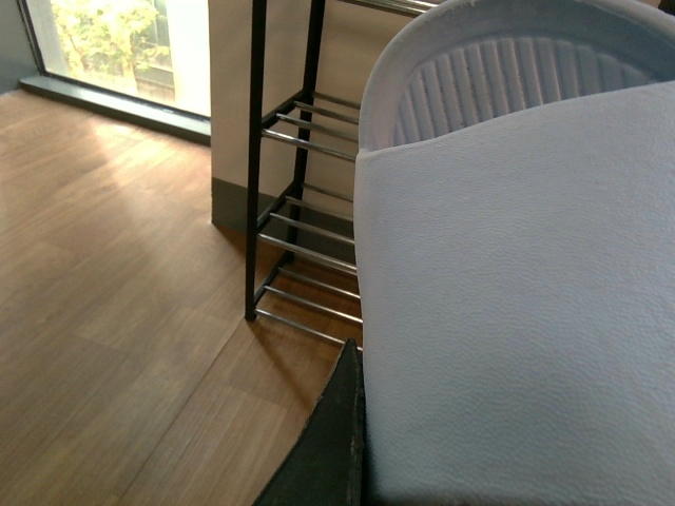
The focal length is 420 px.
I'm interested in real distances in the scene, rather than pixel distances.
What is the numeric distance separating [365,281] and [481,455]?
0.122 feet

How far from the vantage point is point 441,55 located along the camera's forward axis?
10.1cm

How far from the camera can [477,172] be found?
0.247ft

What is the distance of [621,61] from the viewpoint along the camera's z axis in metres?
0.09

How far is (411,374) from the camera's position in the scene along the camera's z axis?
68 mm

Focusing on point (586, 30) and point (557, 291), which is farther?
point (586, 30)

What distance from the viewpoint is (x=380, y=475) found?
65 millimetres

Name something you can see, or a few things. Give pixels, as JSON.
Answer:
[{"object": "shoe rack", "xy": [286, 201]}]

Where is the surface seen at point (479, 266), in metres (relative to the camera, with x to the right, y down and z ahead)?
(0.023, 0.001, 0.067)

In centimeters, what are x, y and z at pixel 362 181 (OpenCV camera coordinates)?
(0.5, -1.7, 9.2)

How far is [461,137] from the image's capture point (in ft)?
0.27

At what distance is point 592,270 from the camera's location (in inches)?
2.39

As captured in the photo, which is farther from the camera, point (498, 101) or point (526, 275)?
point (498, 101)

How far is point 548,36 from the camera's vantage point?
0.310ft

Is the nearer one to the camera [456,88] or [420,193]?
[420,193]

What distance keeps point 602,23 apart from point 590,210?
5.4 centimetres

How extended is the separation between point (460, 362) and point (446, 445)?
12 mm

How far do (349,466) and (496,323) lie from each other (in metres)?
0.03
